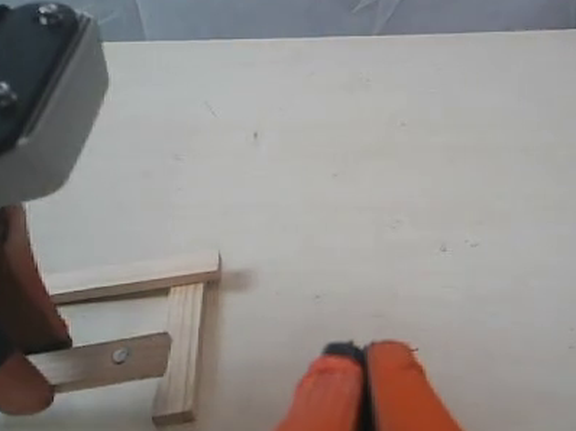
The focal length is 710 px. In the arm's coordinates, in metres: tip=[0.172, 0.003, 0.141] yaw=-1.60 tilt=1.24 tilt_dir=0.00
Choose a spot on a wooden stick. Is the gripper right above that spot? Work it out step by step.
Wooden stick: pixel (80, 368)
Going straight down, the gripper lands: below the image
Error right in the image ≈ -0.126 m
Error up in the image ≈ 0.115 m
Image right, in the arm's axes = (cos(yaw), sin(yaw)) = (cos(-1.60), sin(-1.60)) = (-0.029, -1.000)
Image up, in the arm's axes = (-sin(yaw), cos(yaw)) = (1.000, -0.029)
Move = error right × image right + error up × image up = -0.126 × (-0.029, -1.000) + 0.115 × (1.000, -0.029) = (0.119, 0.123) m
New position = tip + move = (0.172, 0.003) + (0.119, 0.123) = (0.291, 0.126) m
Distance to move = √(0.119² + 0.123²) = 0.171 m
Lined up (within 0.02 m)? 0.171 ≥ 0.02, so no
